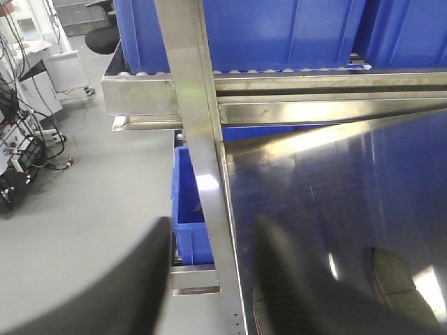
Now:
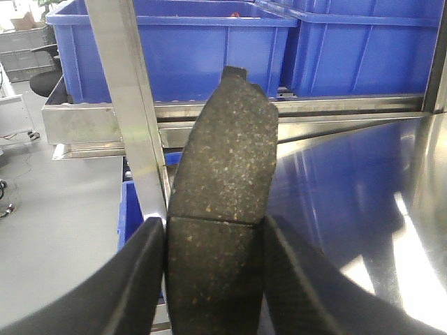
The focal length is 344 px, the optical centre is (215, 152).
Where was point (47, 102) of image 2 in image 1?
[106, 72]
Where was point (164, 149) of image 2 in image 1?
[222, 124]
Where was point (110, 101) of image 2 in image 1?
[168, 70]
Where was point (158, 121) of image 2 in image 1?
[218, 94]
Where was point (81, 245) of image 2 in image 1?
[135, 201]
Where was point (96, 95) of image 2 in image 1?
[154, 64]
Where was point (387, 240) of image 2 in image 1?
out of view
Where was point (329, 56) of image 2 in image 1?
[416, 21]
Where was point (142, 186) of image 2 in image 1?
[199, 162]
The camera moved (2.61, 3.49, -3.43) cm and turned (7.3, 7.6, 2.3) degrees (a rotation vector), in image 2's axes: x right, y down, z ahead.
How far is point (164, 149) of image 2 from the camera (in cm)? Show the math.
Match in image 1: (222, 124)
Lens distortion: small
With the camera's turn undone = (222, 124) rotated by (-7.3, -7.6, -2.3) degrees = (176, 169)
Disparity in y = 169 - 149 = 20 px
Pixels from centre = 169 - 152 = 17 px
Depth = (focal length * move down - pixels from centre * move ahead) / disparity = (344 * 3.49 - 17 * (-3.43)) / 20 = (1200.56 - (-58.31)) / 20 = 1258.87 / 20 = 62.9 cm
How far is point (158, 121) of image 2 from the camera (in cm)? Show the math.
Match in image 1: (218, 94)
Lens distortion: small
With the camera's turn undone = (218, 94) rotated by (-7.3, -7.6, -2.3) degrees = (171, 139)
Disparity in y = 139 - 121 = 18 px
Pixels from centre = 139 - 152 = -13 px
Depth = (focal length * move down - pixels from centre * move ahead) / disparity = (344 * 3.49 - (-13) * (-3.43)) / 18 = (1200.56 - 44.59) / 18 = 1155.97 / 18 = 64.2 cm
